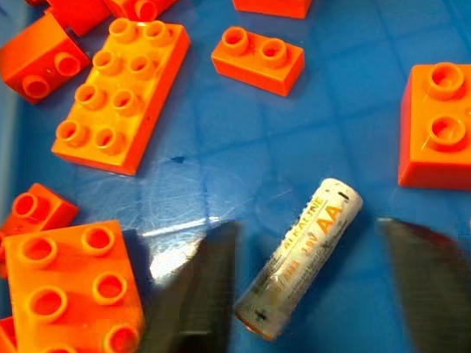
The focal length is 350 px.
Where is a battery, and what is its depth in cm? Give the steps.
Position in the image: (265, 307)
Opposite edges: (250, 329), (350, 188)
Span in the image = sqrt((350 - 250)**2 + (329 - 188)**2) = 173 px
Actual span ~ 5.0 cm
Depth = focal length * actual span / span in the image = 350 * 5.0 / 173 = 10.1 cm
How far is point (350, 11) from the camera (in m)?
0.14
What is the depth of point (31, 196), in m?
0.12
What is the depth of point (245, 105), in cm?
13.5
